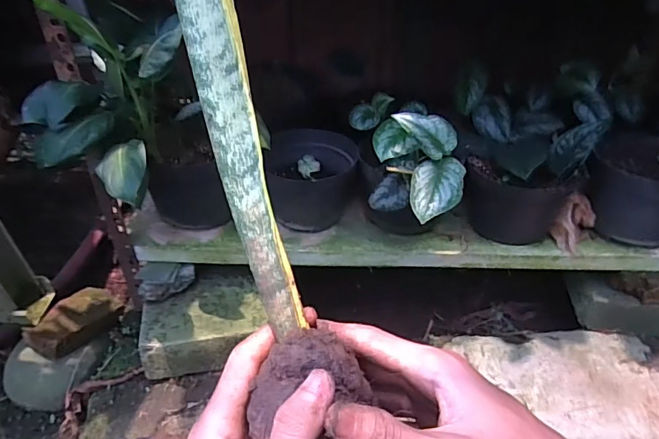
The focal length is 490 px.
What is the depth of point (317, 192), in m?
0.81
